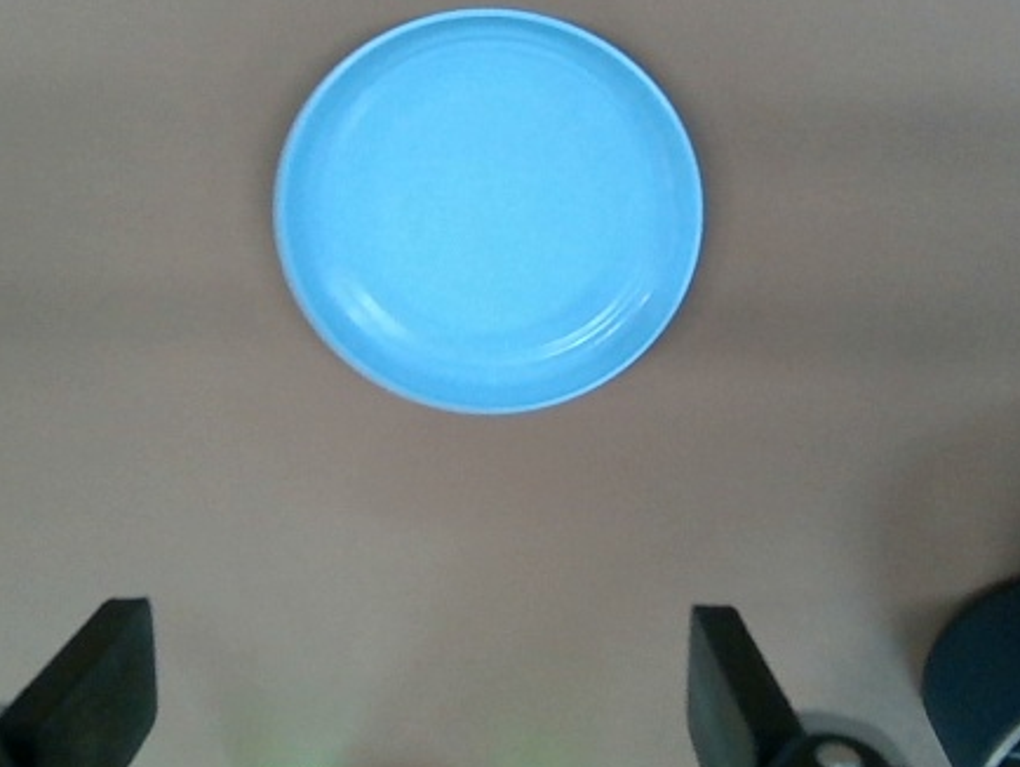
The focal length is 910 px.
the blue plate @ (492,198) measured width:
20 centimeters
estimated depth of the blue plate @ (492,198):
44 centimeters
